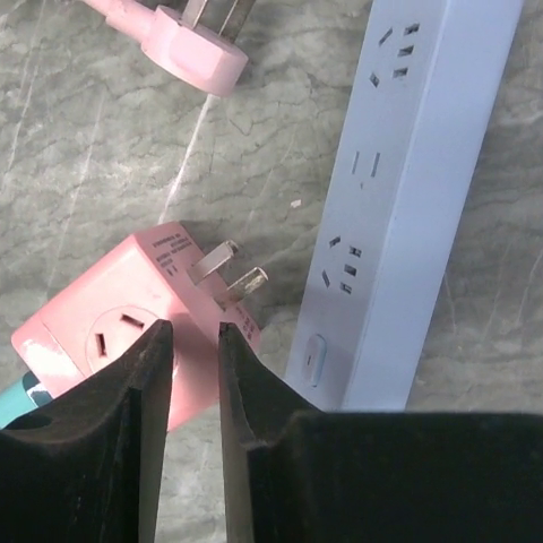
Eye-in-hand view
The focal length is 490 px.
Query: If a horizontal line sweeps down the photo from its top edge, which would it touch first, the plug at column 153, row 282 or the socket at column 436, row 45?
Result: The socket.
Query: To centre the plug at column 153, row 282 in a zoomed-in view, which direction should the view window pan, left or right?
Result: Left.
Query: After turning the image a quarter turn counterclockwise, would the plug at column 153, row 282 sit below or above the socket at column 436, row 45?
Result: Below.
